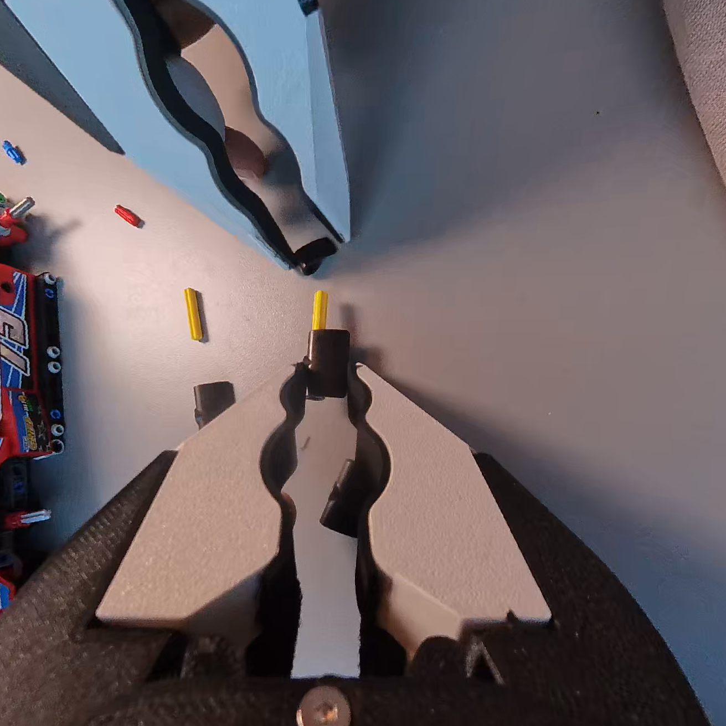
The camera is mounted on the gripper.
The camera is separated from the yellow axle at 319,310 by 15.9 centimetres.
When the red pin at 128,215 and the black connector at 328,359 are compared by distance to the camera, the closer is the black connector.
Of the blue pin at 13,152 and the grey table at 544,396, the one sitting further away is the blue pin.
